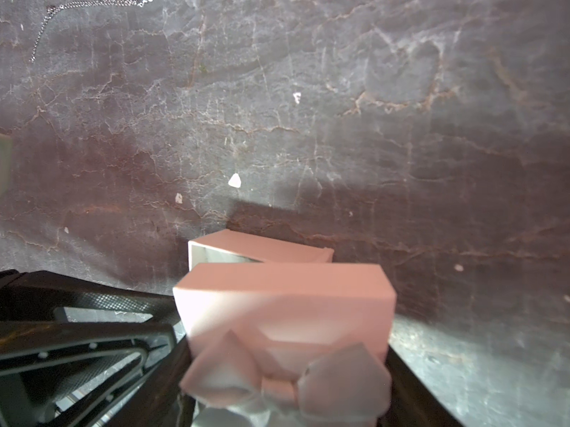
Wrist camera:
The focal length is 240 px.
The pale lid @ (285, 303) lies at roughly 0.078 m from the camera.
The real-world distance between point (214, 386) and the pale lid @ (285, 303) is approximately 0.031 m.
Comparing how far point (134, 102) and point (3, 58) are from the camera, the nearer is point (134, 102).
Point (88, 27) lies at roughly 0.183 m from the camera.
